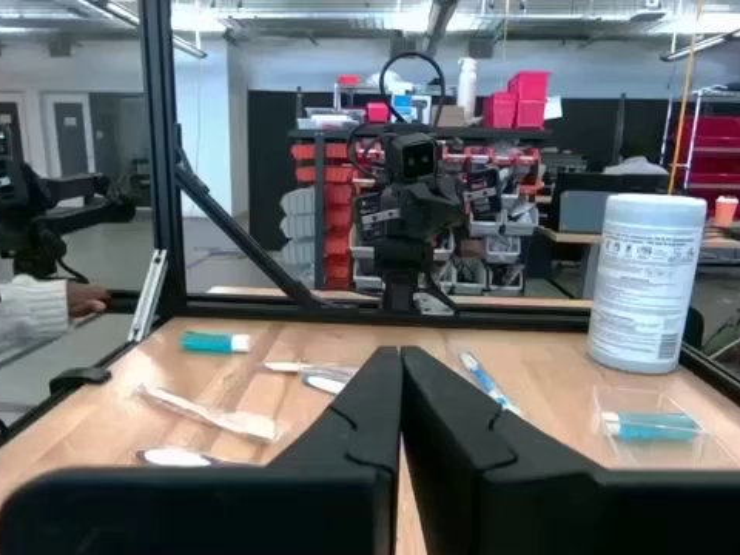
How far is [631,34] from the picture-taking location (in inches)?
175.83

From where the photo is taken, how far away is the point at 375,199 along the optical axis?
1.922ft

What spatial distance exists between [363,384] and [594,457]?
434mm

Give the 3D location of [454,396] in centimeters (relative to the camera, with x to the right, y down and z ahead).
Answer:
(1.3, 1.9, 7.8)

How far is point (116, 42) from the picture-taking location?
15.299 ft

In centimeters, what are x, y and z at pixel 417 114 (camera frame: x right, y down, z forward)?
(21.7, -75.9, 233.1)

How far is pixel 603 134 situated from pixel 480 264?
9.548 feet

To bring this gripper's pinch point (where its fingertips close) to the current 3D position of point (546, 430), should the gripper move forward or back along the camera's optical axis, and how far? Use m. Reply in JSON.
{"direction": "forward", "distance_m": 0.374}

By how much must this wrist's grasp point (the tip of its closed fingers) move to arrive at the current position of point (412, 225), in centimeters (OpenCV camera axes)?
(4.3, -8.0, 48.0)

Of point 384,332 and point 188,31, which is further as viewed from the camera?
point 188,31

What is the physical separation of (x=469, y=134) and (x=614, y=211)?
1.719 metres

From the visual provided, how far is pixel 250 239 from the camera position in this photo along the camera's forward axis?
74.8 cm

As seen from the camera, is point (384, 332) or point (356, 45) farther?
point (356, 45)

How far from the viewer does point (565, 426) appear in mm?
495

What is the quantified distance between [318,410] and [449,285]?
1.906 meters

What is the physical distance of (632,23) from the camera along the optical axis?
437.6 cm

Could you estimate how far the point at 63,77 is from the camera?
4.657m

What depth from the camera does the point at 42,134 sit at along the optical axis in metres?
4.681

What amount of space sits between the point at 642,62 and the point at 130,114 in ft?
15.776

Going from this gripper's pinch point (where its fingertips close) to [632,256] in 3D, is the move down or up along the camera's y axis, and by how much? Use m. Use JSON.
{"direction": "up", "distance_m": 0.044}

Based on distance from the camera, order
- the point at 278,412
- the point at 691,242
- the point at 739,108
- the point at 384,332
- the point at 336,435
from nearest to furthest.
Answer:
the point at 336,435, the point at 278,412, the point at 691,242, the point at 384,332, the point at 739,108

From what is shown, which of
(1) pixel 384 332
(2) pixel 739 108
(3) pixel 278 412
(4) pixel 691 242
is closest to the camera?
(3) pixel 278 412

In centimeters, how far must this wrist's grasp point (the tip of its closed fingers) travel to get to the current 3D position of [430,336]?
62.9

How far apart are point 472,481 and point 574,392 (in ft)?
1.843

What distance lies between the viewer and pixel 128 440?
43.6 cm

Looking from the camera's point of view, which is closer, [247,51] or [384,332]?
[384,332]

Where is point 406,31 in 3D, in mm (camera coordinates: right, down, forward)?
(336, -2310, 4677)
